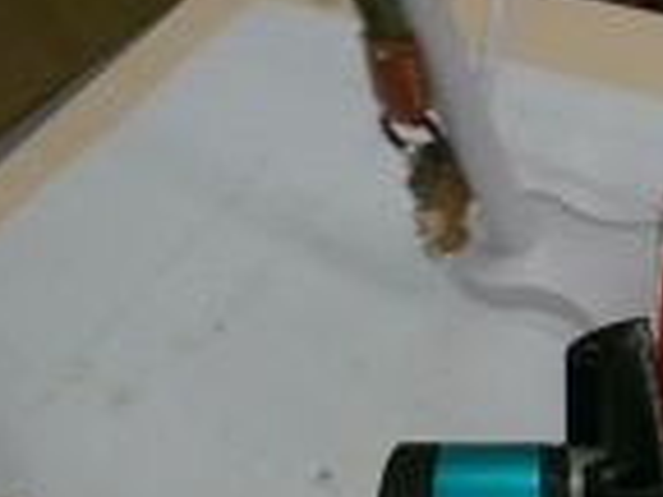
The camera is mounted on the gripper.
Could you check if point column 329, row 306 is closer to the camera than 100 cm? Yep
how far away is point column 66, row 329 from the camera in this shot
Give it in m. I'd estimate 0.554 m.
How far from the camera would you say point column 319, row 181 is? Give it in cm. 55.2 cm from the camera.
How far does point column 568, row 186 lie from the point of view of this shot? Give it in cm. Depth: 47.5 cm.
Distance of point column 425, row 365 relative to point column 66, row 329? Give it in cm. Somewhere around 20.6 cm.
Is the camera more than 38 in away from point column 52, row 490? Nope
